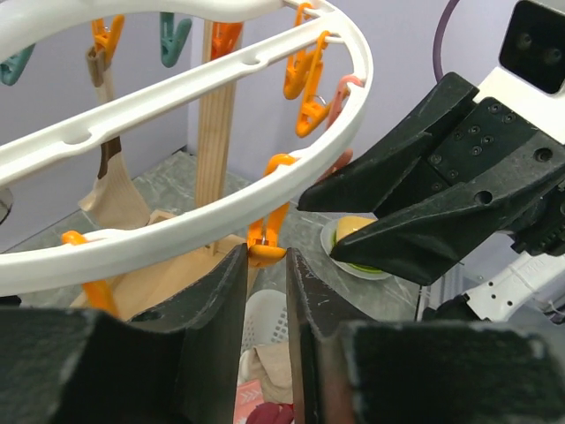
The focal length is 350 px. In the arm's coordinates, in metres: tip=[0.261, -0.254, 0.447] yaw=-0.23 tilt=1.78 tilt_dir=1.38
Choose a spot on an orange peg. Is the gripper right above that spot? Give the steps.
Orange peg: pixel (266, 252)
Spot straight below the gripper: (267, 255)
Offset right in the picture ≈ -0.001 m
Offset up in the picture ≈ 0.003 m
Picture right, in the arm's axes = (cos(yaw), sin(yaw)) = (cos(-0.23), sin(-0.23)) = (0.974, -0.228)
Picture up, in the arm's axes = (-sin(yaw), cos(yaw)) = (0.228, 0.974)
Move = offset right · picture right + offset up · picture up = -0.001 · (0.974, -0.228) + 0.003 · (0.228, 0.974) = (0.000, 0.003) m
New position = tip + move = (0.261, -0.254) + (0.000, 0.003) = (0.261, -0.251) m
Length of the move = √(0.000² + 0.003²) = 0.003 m
Lined up (within 0.02 m)? 0.003 < 0.02, so yes
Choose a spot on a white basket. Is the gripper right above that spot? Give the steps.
White basket: pixel (266, 326)
Spot straight below the gripper: (267, 255)
Offset right in the picture ≈ 0.047 m
Offset up in the picture ≈ 0.211 m (measured in the arm's xy plane; from this camera angle, the point appears below the landing spot)
Picture right, in the arm's axes = (cos(yaw), sin(yaw)) = (cos(-0.23), sin(-0.23)) = (0.974, -0.228)
Picture up, in the arm's axes = (-sin(yaw), cos(yaw)) = (0.228, 0.974)
Move = offset right · picture right + offset up · picture up = 0.047 · (0.974, -0.228) + 0.211 · (0.228, 0.974) = (0.094, 0.195) m
New position = tip + move = (0.261, -0.254) + (0.094, 0.195) = (0.355, -0.059) m
Length of the move = √(0.094² + 0.195²) = 0.216 m
Lined up (within 0.02 m)? 0.216 ≥ 0.02, so no
